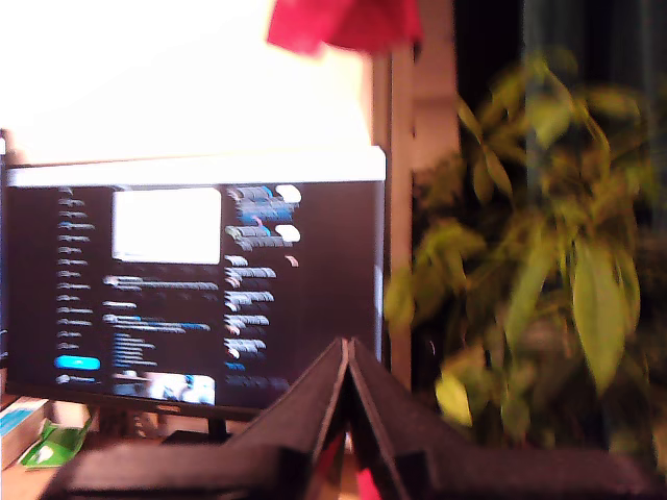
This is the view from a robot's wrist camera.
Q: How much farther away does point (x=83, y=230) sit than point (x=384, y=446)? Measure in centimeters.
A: 56.2 cm.
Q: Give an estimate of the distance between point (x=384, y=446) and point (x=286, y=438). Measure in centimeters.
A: 1.7 cm.
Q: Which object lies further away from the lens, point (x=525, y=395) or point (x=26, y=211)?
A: Point (x=26, y=211).
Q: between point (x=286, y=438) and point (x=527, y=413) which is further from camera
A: Point (x=527, y=413).
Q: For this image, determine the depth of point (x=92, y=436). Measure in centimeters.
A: 76.7 cm.
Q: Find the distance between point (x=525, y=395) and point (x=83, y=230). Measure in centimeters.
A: 58.1 cm.
